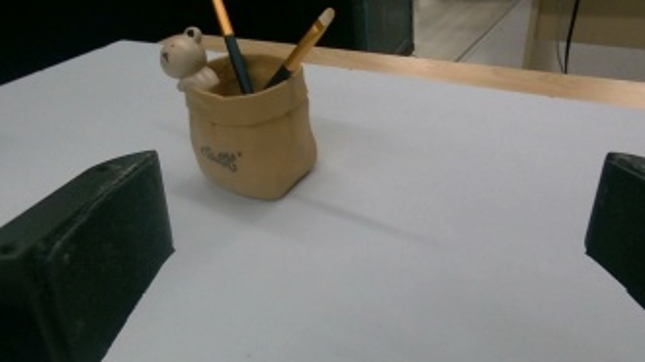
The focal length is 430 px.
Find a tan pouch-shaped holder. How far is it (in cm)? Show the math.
Pixel: (253, 141)
Endpoints: (192, 135), (307, 121)
Size in the image = sqrt((307 - 192)**2 + (135 - 121)**2) = 116 px
True size ~ 7.5 cm
Depth = focal length * true size / size in the image = 430 * 7.5 / 116 = 27.8 cm
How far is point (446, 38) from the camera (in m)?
2.483
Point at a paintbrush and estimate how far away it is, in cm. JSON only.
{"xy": [235, 57], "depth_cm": 28.3}
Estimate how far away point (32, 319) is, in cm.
5.4
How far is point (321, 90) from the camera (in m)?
0.419
